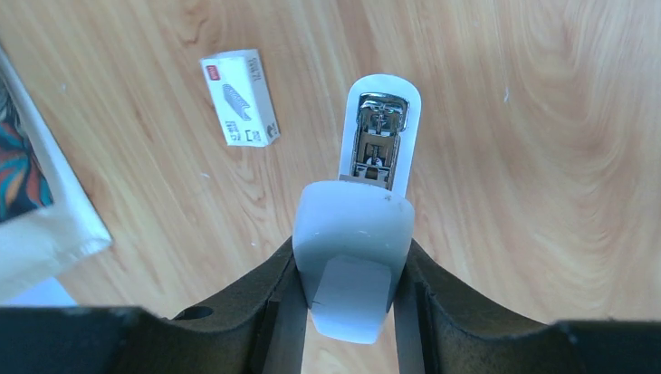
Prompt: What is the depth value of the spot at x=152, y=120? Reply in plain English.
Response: Around 28.7 centimeters.

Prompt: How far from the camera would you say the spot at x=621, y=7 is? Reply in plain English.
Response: It's 15.4 centimeters away.

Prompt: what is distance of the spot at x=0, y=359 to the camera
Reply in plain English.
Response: Looks like 3.3 centimeters.

